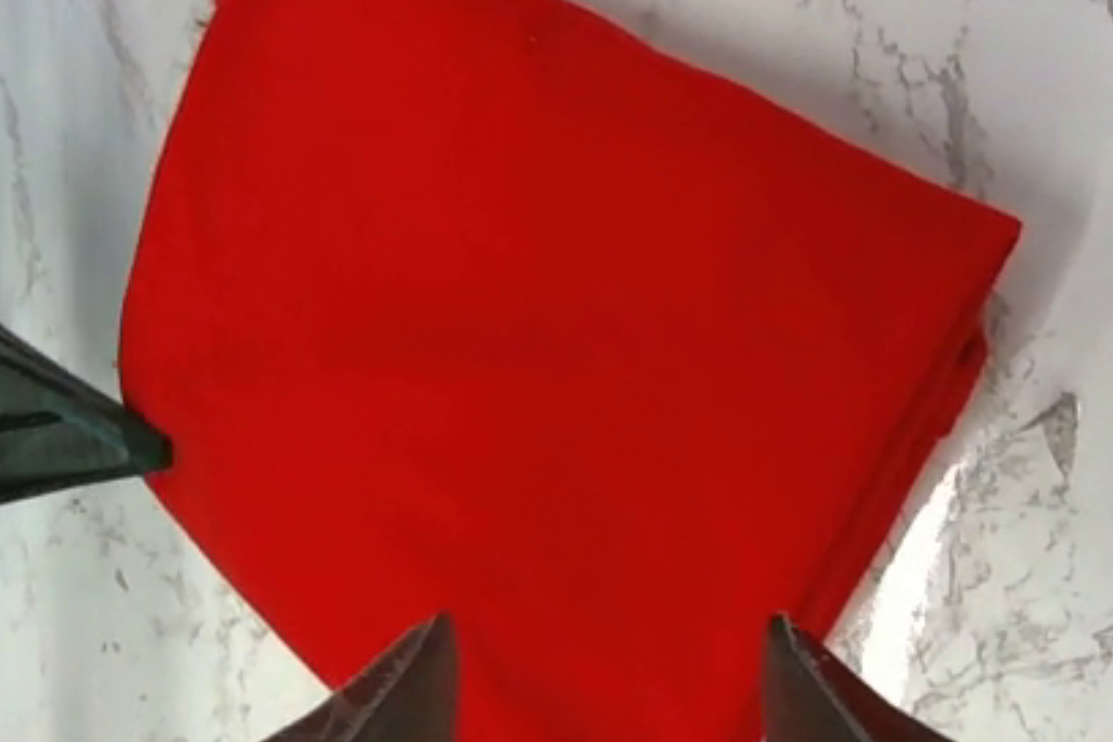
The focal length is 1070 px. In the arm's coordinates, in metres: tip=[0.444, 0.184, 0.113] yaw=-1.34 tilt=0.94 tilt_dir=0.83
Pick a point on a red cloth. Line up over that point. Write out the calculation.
Red cloth: at (525, 334)
Where the gripper would land: (877, 553)
Error right in the picture ≈ -0.084 m
Error up in the picture ≈ 0.045 m
Picture right, in the arm's axes = (cos(yaw), sin(yaw)) = (cos(-1.34), sin(-1.34)) = (0.229, -0.973)
Picture up, in the arm's axes = (-sin(yaw), cos(yaw)) = (0.973, 0.229)
Move = error right · picture right + error up · picture up = -0.084 · (0.229, -0.973) + 0.045 · (0.973, 0.229) = (0.025, 0.092) m
Target = tip + move = (0.444, 0.184) + (0.025, 0.092) = (0.469, 0.276) m
Length of the move = √(0.025² + 0.092²) = 0.095 m
Already lined up (within 0.02 m)? 0.095 ≥ 0.02, so no
